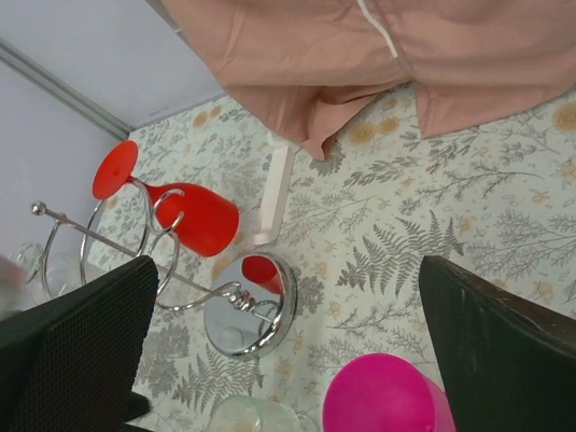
further back: the surface at column 306, row 212 or the surface at column 536, row 39 ... The surface at column 306, row 212.
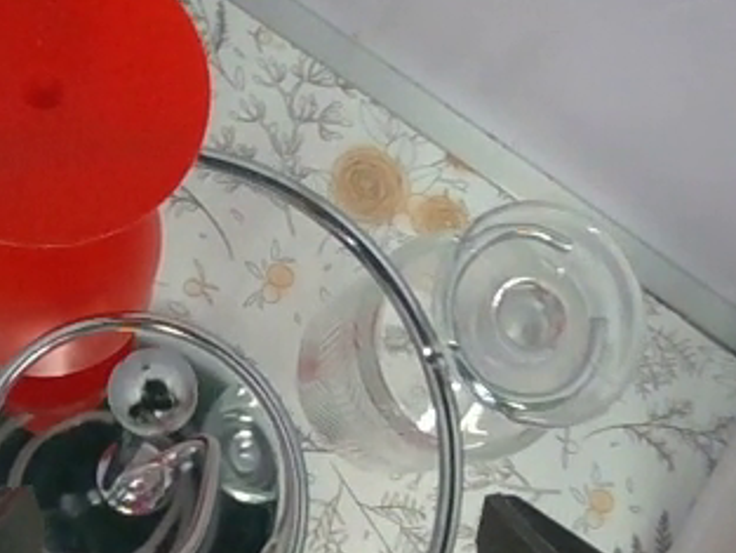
further back: the surface at column 464, row 311 or the surface at column 727, row 427 ... The surface at column 727, row 427.
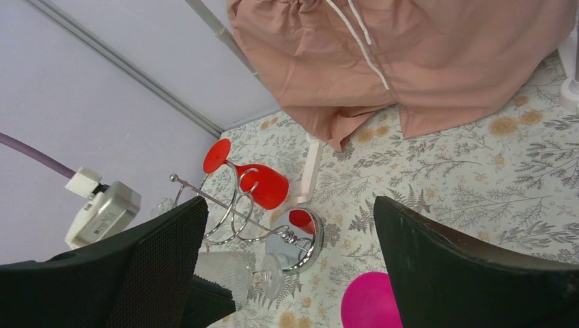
further back: the surface at column 364, row 59 or the surface at column 156, row 158 ... The surface at column 156, row 158.
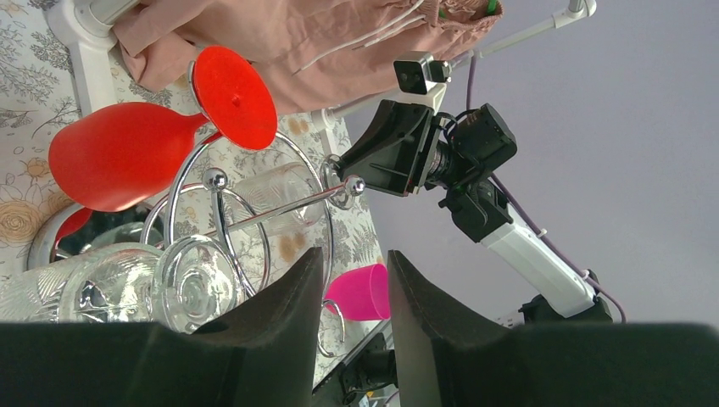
further back: the surface at column 251, row 231 or the surface at column 444, row 64 ... The surface at column 251, row 231.
